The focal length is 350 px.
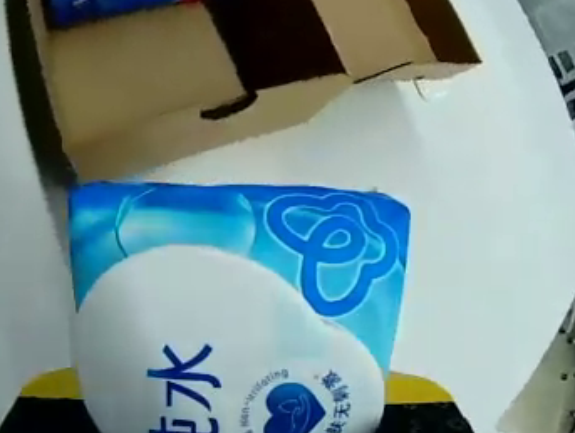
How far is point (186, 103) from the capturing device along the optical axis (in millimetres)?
238

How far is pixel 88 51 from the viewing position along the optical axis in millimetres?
209

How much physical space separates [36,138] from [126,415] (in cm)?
20.9

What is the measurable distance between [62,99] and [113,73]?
0.041 meters

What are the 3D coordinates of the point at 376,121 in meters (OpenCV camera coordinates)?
(0.085, -0.087, 0.317)

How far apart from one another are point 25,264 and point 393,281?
21.6 cm

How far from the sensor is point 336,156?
0.956 feet

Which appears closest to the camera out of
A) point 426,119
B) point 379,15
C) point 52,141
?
point 52,141

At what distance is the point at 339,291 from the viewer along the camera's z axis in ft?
0.247

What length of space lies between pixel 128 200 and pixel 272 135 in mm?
208

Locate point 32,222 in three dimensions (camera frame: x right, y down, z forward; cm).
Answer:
(-16.2, 0.4, 18.5)

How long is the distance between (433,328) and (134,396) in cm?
33.1

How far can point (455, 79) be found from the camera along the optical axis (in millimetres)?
393

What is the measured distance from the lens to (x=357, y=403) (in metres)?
0.073

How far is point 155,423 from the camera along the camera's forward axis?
6.2 cm

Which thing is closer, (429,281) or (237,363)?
(237,363)

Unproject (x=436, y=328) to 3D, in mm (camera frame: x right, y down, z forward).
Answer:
(158, 112, 331)

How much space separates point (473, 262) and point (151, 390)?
389mm

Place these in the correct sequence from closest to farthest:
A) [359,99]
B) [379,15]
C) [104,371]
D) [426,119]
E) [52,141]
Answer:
[104,371], [52,141], [379,15], [359,99], [426,119]

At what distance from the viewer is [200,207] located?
0.071 meters

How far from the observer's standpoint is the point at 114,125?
0.214 metres

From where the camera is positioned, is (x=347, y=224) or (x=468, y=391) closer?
(x=347, y=224)

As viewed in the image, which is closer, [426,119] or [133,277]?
[133,277]
